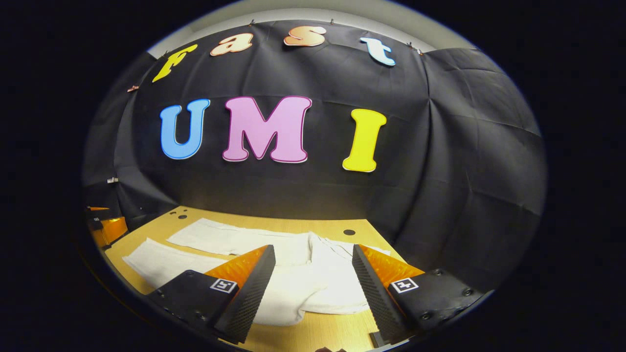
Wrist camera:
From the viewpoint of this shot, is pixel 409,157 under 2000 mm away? yes
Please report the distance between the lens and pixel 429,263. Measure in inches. 23.9 in
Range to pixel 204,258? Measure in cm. 34.8 cm
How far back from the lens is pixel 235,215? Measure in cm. 70.2 cm
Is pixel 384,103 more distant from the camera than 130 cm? no
